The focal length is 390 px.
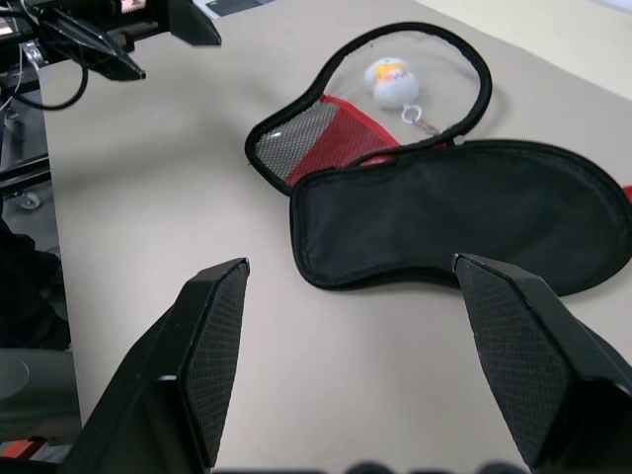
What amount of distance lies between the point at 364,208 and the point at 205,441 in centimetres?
28.9

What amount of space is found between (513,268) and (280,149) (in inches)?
13.82

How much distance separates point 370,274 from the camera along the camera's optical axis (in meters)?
0.29

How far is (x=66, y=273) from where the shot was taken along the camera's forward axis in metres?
0.34

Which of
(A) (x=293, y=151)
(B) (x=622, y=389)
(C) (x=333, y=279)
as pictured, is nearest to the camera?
(B) (x=622, y=389)

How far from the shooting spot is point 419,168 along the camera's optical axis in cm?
36.6

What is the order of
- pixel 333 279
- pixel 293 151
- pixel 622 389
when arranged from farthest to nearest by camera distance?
pixel 293 151
pixel 333 279
pixel 622 389

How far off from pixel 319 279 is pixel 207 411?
23.1cm

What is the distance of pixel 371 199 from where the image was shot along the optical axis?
34.7 cm

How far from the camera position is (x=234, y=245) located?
337 mm

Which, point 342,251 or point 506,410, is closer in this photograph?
point 506,410

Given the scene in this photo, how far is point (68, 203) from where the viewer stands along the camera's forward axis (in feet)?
1.30

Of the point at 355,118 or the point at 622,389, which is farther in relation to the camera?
the point at 355,118

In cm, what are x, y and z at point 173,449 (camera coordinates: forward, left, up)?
(6.3, 2.2, -3.5)

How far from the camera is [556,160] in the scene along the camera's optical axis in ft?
1.13

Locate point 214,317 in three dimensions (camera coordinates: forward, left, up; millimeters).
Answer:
(74, 18, -16)

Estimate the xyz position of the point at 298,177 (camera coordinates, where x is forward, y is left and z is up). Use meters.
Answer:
(0.388, 0.012, 0.058)

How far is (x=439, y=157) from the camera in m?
0.37

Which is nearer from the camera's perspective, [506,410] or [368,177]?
[506,410]

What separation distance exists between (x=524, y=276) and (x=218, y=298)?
6.2 centimetres

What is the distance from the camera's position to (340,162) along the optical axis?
15.43 inches

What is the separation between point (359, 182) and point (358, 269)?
0.10 meters
